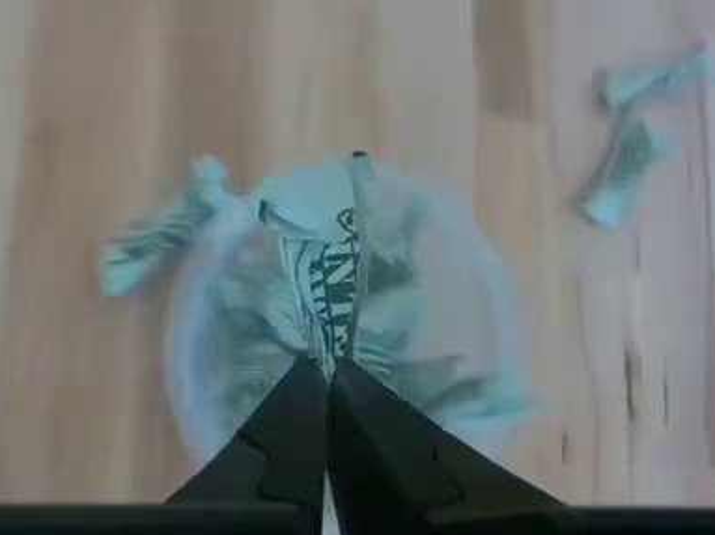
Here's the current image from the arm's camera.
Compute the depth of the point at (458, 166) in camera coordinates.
about 25.9 centimetres
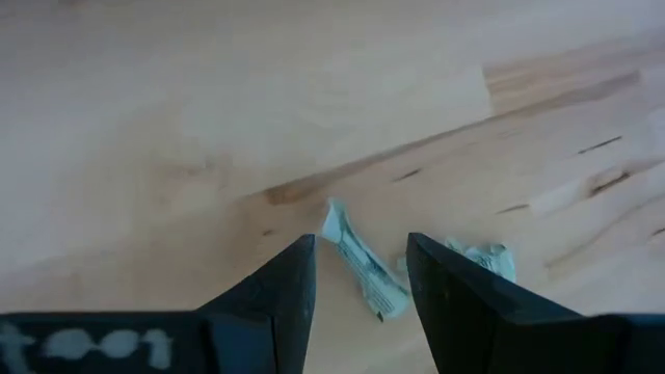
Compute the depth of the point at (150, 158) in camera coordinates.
about 12.7 centimetres
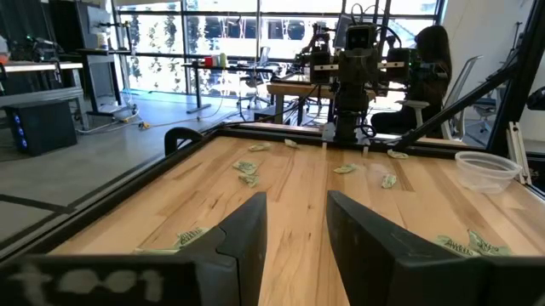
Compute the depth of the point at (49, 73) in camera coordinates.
about 368.1 centimetres
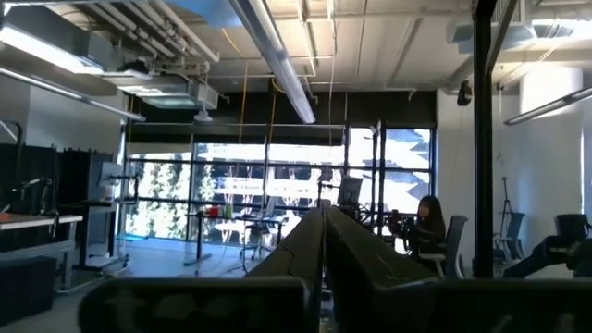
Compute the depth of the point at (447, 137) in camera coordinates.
about 470.8 centimetres
